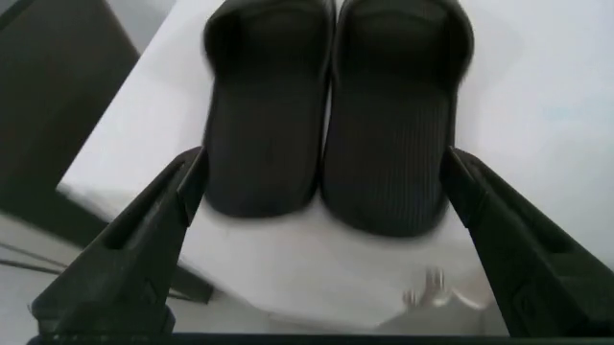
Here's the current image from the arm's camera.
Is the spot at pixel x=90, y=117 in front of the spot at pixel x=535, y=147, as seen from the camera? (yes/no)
No
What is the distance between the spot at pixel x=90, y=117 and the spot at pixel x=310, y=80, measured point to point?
0.386 metres
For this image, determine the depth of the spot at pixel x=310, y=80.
0.248 metres
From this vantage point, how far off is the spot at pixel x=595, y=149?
0.236 metres
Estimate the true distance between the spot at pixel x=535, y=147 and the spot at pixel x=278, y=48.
0.214 metres
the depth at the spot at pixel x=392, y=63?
0.239 metres
